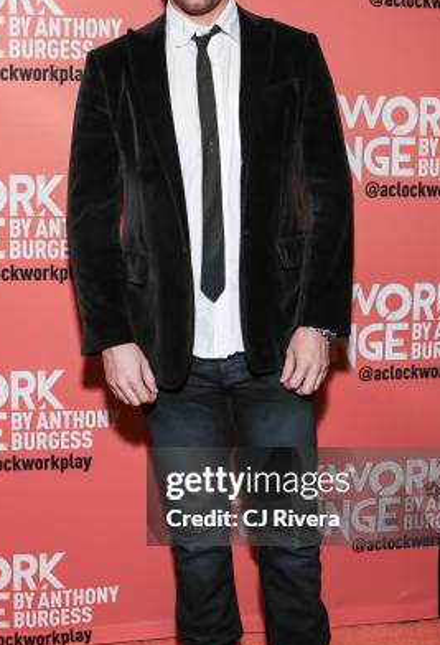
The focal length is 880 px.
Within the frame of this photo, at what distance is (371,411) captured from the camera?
9.76ft

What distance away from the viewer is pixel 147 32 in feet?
7.20

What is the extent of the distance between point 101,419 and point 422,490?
1.14 m

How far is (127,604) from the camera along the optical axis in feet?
9.66

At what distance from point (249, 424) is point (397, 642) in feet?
3.97

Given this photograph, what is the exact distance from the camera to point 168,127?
208 cm

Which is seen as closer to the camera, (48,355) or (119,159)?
(119,159)

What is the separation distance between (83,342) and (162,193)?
1.36 ft

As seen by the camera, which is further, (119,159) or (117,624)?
(117,624)

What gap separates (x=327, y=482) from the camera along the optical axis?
3.01 m

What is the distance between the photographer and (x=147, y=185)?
2.10 m

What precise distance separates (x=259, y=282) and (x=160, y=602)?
138 cm

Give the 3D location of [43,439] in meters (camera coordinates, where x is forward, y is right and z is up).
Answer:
(2.83, -0.57, -0.38)

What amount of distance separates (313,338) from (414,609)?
1.45 meters

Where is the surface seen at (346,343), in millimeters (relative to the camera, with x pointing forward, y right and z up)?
(2932, 421, -71)

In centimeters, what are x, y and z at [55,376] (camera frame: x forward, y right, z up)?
(281, -53, -17)

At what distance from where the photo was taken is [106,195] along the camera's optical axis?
7.06ft

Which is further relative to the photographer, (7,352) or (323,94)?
(7,352)

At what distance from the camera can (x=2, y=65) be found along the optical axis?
266 cm

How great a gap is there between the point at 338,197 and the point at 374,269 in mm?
816

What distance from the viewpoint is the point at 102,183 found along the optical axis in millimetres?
2153
